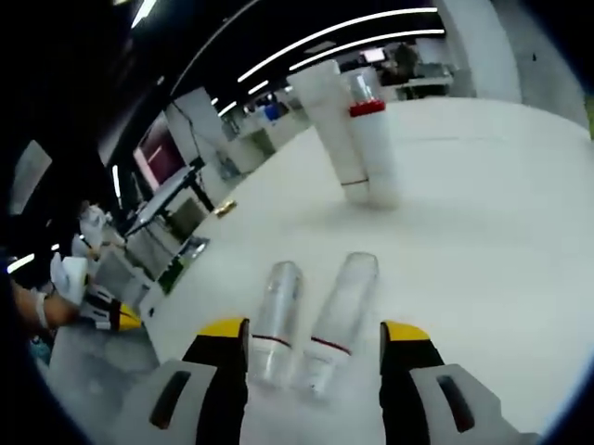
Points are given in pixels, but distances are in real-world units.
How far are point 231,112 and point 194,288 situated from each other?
15.355ft

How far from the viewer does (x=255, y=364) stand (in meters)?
0.124

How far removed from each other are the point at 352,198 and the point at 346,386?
22.4cm

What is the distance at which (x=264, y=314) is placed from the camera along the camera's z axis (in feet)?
0.519

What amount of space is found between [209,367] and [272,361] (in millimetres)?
85

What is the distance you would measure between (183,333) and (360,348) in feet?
0.792

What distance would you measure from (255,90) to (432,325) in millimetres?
4964

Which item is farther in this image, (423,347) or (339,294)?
(339,294)

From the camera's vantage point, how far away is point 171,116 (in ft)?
8.944

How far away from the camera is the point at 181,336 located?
20.9 cm

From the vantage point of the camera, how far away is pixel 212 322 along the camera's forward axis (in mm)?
211

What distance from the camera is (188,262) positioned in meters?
0.352

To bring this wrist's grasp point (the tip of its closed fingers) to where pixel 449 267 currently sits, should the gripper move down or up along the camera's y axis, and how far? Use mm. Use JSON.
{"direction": "up", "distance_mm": 23}

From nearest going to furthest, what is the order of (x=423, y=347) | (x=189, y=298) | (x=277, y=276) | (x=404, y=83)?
(x=423, y=347)
(x=277, y=276)
(x=189, y=298)
(x=404, y=83)

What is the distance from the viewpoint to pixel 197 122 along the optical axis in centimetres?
320.9

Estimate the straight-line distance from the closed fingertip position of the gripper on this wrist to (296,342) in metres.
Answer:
0.056

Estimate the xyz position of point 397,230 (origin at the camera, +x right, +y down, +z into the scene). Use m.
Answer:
(0.098, -0.002, 0.202)

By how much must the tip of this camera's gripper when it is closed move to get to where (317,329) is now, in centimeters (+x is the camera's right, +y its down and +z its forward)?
(-0.5, 1.4, 0.0)

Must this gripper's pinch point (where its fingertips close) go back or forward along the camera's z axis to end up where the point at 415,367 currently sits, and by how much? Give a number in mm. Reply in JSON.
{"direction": "back", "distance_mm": 68}

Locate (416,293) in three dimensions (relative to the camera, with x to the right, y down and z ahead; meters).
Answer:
(0.090, 0.052, 0.143)

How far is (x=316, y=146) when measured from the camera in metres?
0.557

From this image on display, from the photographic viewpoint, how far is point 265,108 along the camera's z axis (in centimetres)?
249.9

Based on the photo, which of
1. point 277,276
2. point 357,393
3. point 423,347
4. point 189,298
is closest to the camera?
point 423,347

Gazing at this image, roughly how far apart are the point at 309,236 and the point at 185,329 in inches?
8.98

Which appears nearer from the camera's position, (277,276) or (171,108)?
(277,276)

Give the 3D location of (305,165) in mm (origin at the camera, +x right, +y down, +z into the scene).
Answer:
(-8, -164, 464)

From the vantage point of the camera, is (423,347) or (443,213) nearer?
(423,347)
